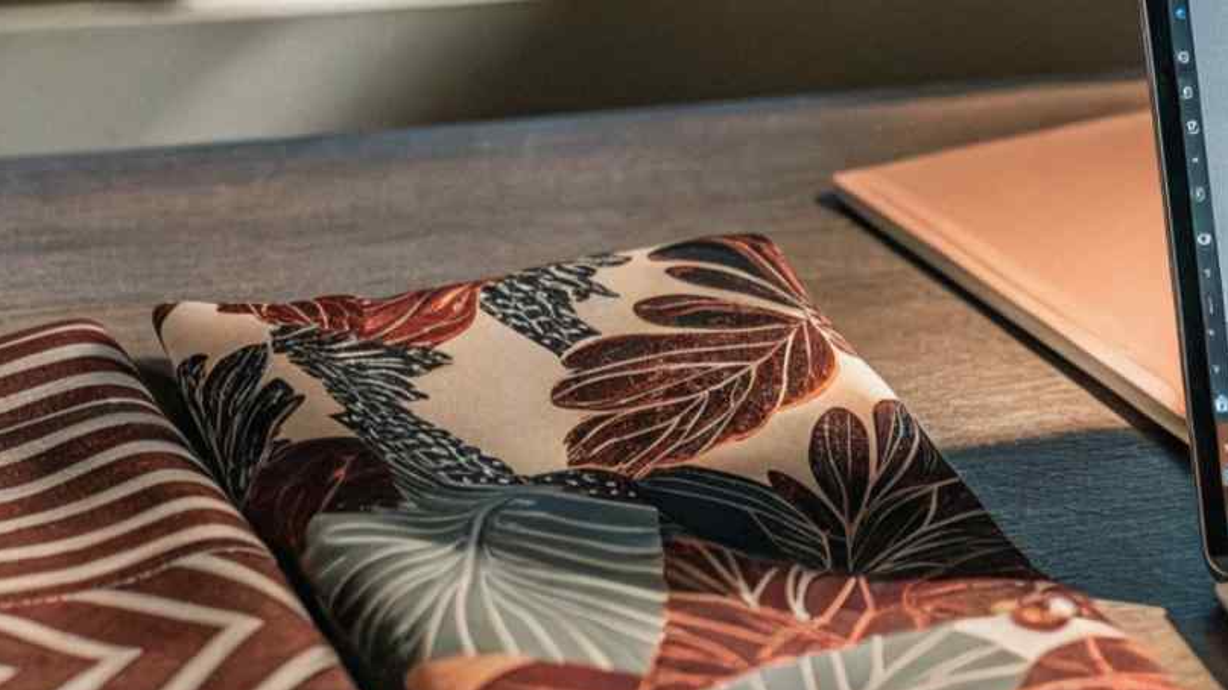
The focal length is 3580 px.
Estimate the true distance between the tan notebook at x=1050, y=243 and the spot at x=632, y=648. 41cm
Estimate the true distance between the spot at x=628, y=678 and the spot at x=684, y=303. 27cm
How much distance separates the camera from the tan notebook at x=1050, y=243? 134cm
